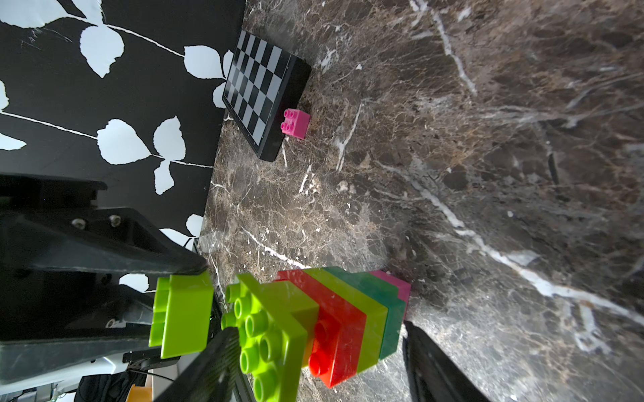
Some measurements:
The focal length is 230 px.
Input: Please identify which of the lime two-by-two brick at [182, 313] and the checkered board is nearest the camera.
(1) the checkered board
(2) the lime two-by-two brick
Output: (2) the lime two-by-two brick
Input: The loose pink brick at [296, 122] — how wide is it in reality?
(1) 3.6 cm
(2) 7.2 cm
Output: (1) 3.6 cm
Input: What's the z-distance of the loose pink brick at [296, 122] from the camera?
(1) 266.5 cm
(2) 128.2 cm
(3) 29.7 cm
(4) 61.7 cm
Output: (3) 29.7 cm
